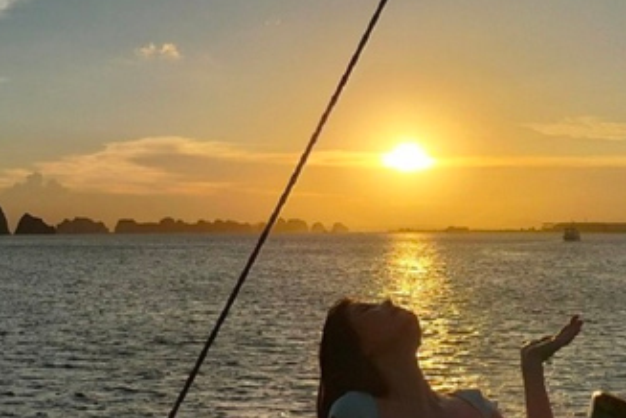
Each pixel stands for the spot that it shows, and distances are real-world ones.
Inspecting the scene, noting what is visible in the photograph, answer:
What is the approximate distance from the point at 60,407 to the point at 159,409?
331 centimetres

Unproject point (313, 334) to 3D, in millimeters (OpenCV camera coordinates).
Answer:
(-108, 6841, 59238)

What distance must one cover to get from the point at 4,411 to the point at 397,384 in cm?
3080

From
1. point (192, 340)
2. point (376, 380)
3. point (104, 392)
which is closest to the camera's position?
point (376, 380)

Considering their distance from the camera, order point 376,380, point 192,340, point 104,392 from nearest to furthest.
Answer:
point 376,380 < point 104,392 < point 192,340

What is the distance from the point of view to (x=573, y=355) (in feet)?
160

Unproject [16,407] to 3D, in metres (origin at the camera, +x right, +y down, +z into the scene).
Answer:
(-9.64, 6.45, 34.02)

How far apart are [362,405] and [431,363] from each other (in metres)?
43.0

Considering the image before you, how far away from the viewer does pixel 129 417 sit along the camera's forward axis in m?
32.3

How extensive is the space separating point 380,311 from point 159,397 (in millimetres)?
32540

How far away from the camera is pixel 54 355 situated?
159ft

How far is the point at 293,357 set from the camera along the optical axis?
4763 cm

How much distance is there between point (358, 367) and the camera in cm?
476

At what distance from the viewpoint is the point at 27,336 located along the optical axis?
2278 inches

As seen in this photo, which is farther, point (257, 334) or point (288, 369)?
point (257, 334)

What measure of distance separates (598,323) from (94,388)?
35.9 m

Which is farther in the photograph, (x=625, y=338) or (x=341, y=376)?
(x=625, y=338)

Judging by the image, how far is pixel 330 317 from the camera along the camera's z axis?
485 cm

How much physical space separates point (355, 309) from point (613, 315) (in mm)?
68669

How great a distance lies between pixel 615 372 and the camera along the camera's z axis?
42465mm

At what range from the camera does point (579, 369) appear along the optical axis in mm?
43534

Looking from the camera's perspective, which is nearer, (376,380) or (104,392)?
(376,380)

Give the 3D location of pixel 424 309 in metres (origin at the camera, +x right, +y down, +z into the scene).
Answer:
(7.83, 7.17, 78.78)
